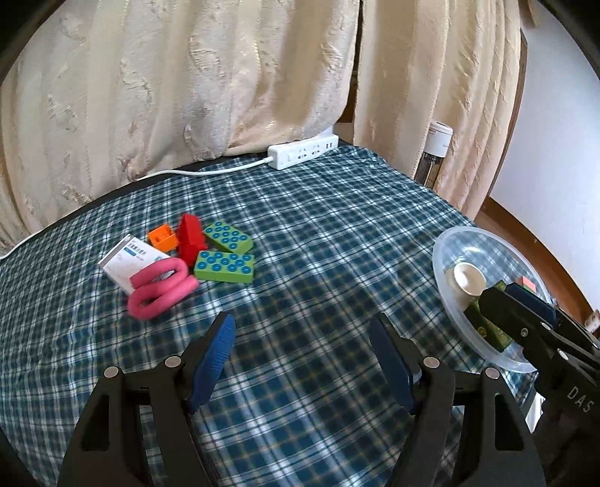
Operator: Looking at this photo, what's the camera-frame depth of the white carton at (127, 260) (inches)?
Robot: 8.5 inches
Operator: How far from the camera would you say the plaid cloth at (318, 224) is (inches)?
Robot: 11.9 inches
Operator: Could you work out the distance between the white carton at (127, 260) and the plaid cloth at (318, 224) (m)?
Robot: 0.249 metres
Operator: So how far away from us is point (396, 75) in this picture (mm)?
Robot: 420 millimetres
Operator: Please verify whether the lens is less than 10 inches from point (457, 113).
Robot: no
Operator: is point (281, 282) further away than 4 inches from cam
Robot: yes
